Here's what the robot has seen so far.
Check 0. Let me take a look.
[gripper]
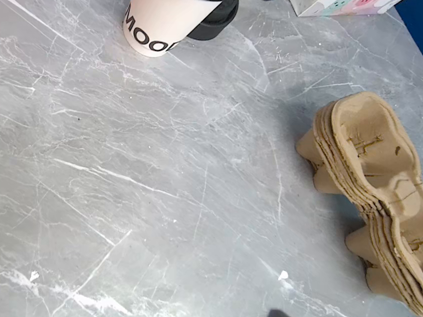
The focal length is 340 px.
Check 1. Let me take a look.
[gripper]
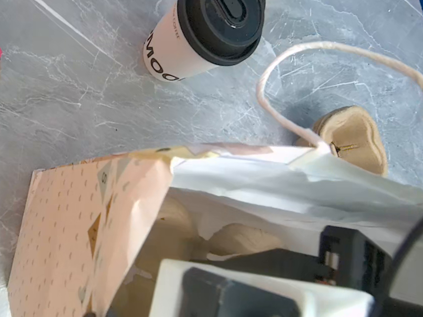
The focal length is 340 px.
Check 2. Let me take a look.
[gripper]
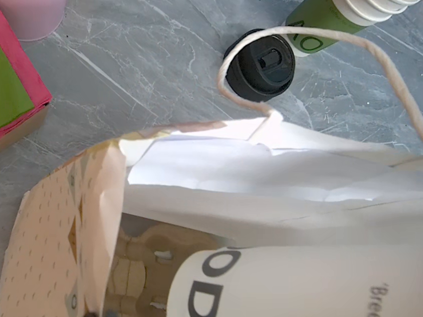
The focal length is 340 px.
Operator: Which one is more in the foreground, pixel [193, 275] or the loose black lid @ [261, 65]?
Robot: pixel [193, 275]
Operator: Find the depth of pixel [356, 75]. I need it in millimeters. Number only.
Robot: 629
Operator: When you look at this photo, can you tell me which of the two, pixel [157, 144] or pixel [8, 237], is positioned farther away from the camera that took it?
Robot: pixel [8, 237]
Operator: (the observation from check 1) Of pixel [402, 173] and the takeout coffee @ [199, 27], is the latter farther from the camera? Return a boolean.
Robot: False
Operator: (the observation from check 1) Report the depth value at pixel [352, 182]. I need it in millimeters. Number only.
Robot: 174
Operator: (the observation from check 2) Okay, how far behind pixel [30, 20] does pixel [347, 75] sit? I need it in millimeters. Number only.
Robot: 305
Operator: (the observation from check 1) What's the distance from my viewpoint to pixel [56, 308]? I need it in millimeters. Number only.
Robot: 141
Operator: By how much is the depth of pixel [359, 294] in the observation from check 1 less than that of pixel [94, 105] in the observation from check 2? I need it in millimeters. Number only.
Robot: 205
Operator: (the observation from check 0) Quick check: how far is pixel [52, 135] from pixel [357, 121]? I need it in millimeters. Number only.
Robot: 349
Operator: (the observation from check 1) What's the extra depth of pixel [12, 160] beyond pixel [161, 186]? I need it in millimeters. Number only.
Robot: 199
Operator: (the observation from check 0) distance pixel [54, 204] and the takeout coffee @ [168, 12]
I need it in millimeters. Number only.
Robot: 186
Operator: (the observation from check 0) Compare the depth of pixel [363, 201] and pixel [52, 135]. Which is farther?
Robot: pixel [363, 201]
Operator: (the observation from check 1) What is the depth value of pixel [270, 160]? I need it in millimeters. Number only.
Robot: 137
